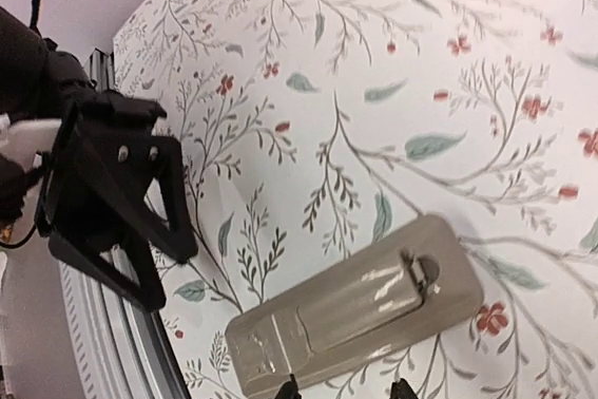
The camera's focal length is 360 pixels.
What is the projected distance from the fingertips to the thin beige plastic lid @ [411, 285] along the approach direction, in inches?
2.0

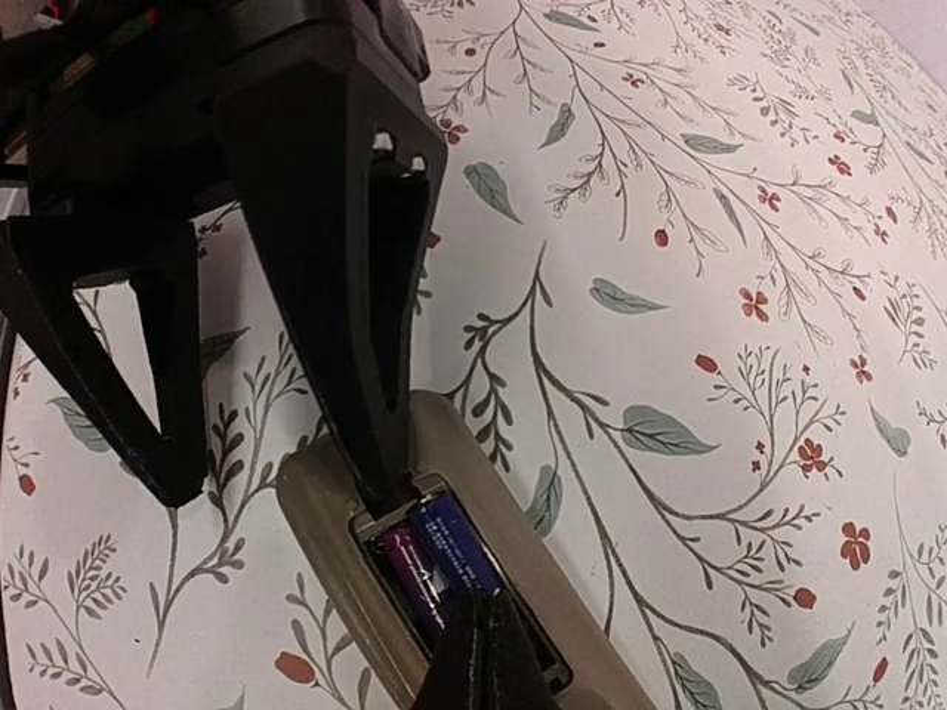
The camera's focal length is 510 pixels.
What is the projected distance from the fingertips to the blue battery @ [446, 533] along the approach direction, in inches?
0.5

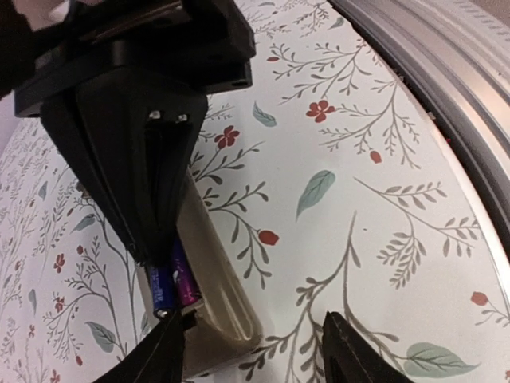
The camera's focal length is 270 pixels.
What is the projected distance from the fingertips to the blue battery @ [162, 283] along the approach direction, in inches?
0.7

